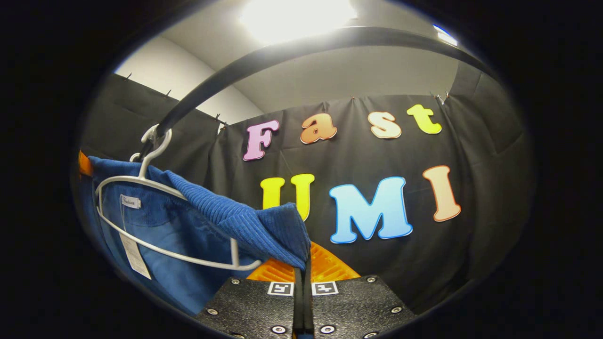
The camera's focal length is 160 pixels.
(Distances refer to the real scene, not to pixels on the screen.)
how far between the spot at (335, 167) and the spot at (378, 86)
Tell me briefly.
It's about 91.0 inches.

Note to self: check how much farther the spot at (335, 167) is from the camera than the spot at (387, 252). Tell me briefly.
The spot at (335, 167) is farther by 10.4 inches.

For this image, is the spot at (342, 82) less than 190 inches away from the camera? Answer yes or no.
Yes.

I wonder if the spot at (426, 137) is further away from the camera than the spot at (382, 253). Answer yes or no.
Yes.

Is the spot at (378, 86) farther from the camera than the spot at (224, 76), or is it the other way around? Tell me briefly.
My answer is the spot at (378, 86).

